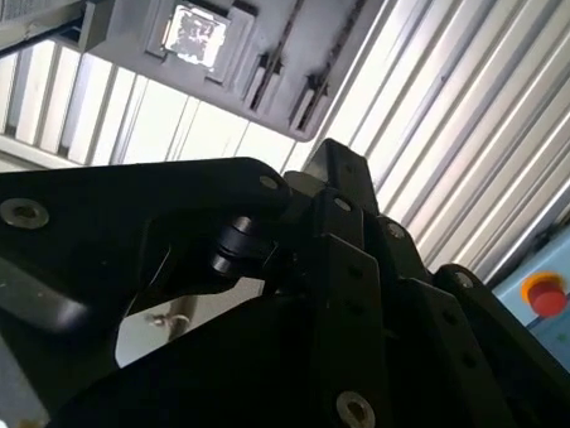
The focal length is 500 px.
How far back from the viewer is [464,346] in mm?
83

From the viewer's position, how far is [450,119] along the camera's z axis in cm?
36.6

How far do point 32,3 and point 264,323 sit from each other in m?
0.237

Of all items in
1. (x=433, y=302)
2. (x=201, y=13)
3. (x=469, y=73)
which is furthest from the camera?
(x=469, y=73)

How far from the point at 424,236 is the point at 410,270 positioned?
0.330 m

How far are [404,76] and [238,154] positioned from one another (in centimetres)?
14.0

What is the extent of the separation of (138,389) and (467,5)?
33.5 cm

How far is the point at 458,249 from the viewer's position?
0.434 meters

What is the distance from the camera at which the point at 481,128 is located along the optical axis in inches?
14.51

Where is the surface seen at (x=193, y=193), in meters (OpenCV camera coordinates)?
(-0.018, -0.004, 0.099)

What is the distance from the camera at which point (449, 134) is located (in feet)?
1.224

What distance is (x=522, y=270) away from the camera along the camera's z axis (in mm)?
409

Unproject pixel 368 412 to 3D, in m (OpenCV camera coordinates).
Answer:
(0.011, 0.026, 0.065)

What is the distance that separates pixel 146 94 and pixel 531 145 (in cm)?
29.6

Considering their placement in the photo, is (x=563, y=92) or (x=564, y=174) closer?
(x=563, y=92)

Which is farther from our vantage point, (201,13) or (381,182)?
(381,182)

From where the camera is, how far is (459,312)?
9.4cm

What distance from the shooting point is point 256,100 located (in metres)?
0.336

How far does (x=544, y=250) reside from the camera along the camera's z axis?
1.310 ft

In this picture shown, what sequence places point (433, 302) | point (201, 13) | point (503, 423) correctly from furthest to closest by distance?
point (201, 13), point (433, 302), point (503, 423)

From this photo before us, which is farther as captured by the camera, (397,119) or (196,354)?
(397,119)

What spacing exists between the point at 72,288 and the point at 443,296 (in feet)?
0.215

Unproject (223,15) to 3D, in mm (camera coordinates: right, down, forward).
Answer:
(-40, -130, 323)
